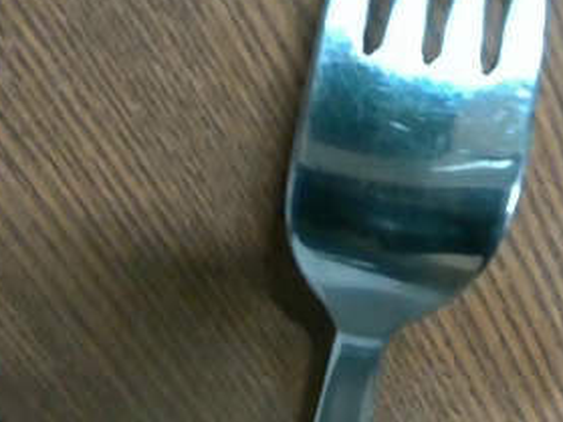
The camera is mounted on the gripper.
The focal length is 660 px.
Query: Camera-to-pixel (461, 410) range? Tell me briefly.
Result: The depth of pixel (461, 410) is 105 millimetres.
Query: Camera-to-pixel (543, 370) range? Tell me briefly.
Result: The depth of pixel (543, 370) is 101 millimetres.
Query: Camera-to-pixel (424, 130) range? Tell me briefly.
Result: The depth of pixel (424, 130) is 80 millimetres.
Query: Camera-to-pixel (9, 27) range? Tell me briefly.
Result: The depth of pixel (9, 27) is 90 millimetres.
